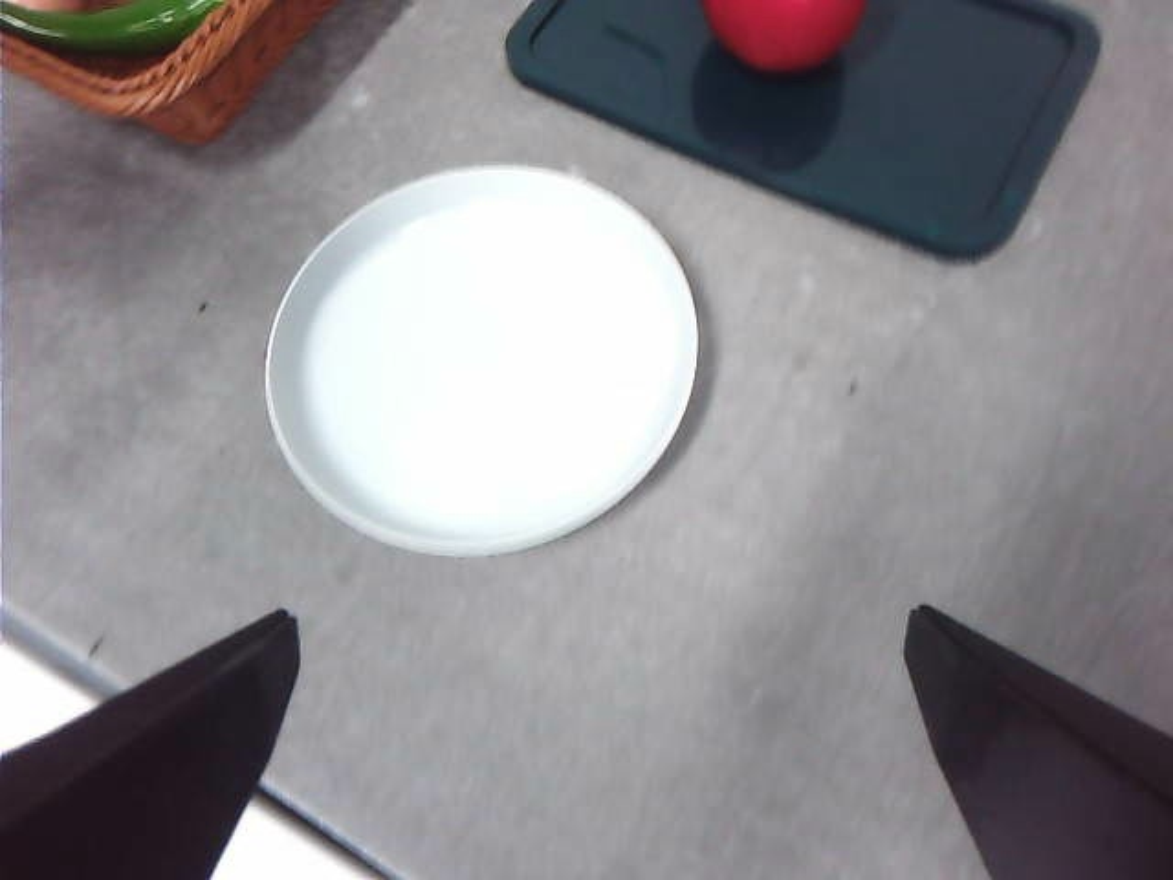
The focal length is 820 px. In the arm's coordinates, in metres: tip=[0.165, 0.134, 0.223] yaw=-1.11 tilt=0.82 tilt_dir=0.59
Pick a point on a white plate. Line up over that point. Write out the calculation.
White plate: at (481, 358)
Where the gripper would land: (670, 748)
Offset right in the picture ≈ -0.079 m
Offset up in the picture ≈ 0.161 m
Picture right, in the arm's axes = (cos(yaw), sin(yaw)) = (cos(-1.11), sin(-1.11)) = (0.445, -0.896)
Picture up, in the arm's axes = (-sin(yaw), cos(yaw)) = (0.896, 0.445)
Move = offset right × picture right + offset up × picture up = -0.079 × (0.445, -0.896) + 0.161 × (0.896, 0.445) = (0.109, 0.142) m
Target = tip + move = (0.165, 0.134) + (0.109, 0.142) = (0.274, 0.276) m
Distance to move = √(0.109² + 0.142²) = 0.179 m
Lined up before moving (within 0.02 m)? 0.179 ≥ 0.02, so no
